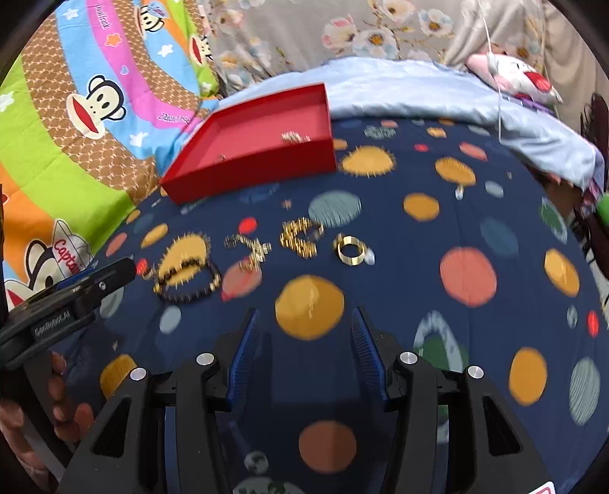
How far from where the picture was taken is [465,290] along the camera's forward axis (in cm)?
13.1

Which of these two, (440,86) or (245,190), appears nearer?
(245,190)

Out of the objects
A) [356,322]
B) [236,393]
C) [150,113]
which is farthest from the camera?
[150,113]

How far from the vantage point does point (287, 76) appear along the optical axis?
0.895 m

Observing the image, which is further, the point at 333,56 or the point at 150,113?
the point at 333,56

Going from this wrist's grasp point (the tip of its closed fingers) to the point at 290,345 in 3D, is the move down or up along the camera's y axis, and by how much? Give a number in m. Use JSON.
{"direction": "down", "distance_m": 0.018}

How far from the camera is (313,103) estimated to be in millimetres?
392

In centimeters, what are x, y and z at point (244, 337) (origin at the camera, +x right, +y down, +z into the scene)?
(-2.6, 3.4, 9.2)

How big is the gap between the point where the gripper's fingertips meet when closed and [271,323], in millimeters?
33

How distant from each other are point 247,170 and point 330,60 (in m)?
1.073

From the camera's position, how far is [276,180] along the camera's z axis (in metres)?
0.272

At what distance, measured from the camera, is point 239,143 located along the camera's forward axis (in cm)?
37.3

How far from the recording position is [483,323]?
0.368 ft

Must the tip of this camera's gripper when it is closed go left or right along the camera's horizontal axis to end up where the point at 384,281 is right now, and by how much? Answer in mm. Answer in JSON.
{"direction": "right", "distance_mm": 52}

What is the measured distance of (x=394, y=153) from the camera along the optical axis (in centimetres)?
27.1

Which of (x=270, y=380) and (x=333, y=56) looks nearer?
(x=270, y=380)

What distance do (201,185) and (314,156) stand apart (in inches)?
5.97

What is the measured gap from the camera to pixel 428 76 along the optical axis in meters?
0.646

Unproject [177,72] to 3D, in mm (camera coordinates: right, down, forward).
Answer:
(-469, -672, 567)

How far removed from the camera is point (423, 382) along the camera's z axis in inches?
2.40

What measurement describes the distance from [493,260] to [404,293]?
0.083 meters

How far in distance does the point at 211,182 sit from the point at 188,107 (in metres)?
0.552

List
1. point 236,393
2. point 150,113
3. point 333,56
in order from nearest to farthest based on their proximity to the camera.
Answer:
point 236,393, point 150,113, point 333,56

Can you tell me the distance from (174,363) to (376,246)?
17.7cm

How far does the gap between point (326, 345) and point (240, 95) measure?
1045mm

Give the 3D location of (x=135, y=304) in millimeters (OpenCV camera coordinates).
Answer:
(-174, 50, 190)

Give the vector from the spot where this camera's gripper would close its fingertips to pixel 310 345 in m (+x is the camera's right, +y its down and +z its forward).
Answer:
(0.002, 0.018, 0.005)
